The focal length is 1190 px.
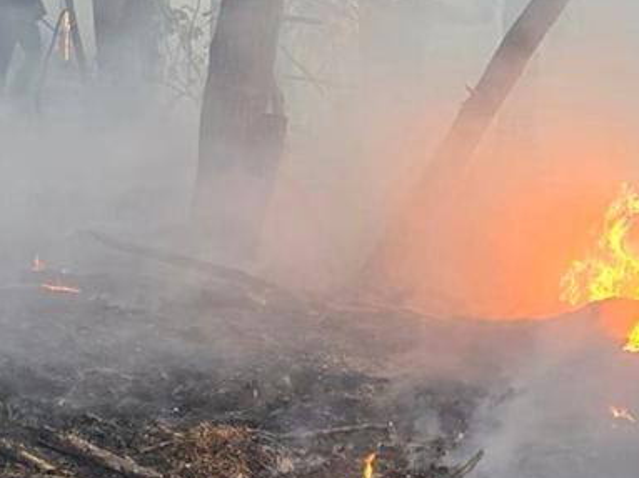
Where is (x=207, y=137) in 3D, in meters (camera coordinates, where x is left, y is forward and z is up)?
(0.91, 9.66, 0.83)

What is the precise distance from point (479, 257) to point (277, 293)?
520 centimetres

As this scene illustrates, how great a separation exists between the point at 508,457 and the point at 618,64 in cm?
2428

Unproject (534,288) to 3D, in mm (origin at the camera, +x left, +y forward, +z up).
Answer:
(-2289, 12980, -521)

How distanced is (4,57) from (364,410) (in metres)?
10.3

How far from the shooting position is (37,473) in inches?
204

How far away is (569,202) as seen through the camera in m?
15.1

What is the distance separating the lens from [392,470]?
5709 millimetres

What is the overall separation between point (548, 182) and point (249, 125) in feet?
23.4

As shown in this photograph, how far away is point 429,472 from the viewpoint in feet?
18.5

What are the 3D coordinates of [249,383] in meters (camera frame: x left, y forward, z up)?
(0.40, 6.74, -0.81)

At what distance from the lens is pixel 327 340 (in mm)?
7902

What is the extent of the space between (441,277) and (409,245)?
218cm

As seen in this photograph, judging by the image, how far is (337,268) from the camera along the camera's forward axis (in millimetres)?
11277

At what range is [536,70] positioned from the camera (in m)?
15.9

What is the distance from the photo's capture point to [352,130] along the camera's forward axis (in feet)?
56.2

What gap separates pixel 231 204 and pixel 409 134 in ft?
25.0

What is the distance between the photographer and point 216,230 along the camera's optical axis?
987 centimetres
